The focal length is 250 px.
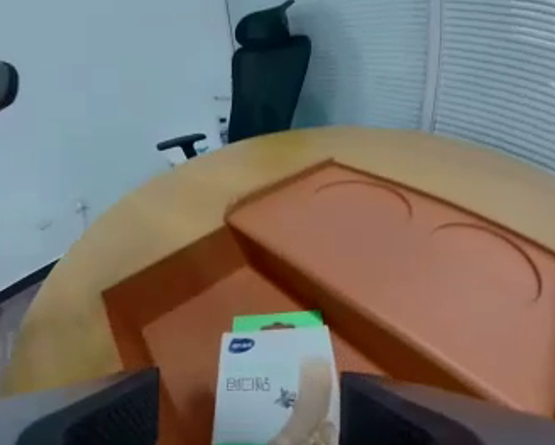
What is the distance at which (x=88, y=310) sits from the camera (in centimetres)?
21.6

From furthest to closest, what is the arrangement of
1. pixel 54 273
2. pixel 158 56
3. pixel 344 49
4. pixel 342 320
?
pixel 158 56
pixel 344 49
pixel 54 273
pixel 342 320

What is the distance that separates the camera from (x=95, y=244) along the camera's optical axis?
1.035ft

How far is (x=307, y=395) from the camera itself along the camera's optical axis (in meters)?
0.13

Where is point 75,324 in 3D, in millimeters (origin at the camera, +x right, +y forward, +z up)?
(-203, 200, -99)

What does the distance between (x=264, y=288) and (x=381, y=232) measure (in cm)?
10.7

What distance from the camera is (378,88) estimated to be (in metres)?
0.87

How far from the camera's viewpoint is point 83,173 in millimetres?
1329

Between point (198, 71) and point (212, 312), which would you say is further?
point (198, 71)

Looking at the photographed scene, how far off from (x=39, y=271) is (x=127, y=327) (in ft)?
6.27

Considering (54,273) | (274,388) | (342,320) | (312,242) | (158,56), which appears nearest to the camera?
(274,388)

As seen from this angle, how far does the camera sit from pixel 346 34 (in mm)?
849

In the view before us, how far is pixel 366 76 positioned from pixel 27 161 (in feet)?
5.88

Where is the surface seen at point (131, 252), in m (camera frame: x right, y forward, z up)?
(-0.184, 0.291, -0.036)

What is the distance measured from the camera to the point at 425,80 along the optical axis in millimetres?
712

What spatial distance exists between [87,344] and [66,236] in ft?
5.66

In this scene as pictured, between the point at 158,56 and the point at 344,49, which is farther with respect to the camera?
the point at 158,56

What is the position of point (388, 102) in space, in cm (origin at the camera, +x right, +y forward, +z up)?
(39.8, 85.9, 43.3)

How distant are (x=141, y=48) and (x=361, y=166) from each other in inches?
58.14

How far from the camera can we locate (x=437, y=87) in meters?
0.69

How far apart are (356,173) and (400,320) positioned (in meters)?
0.17

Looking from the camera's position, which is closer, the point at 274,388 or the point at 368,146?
the point at 274,388

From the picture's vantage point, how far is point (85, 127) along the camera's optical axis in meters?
1.23
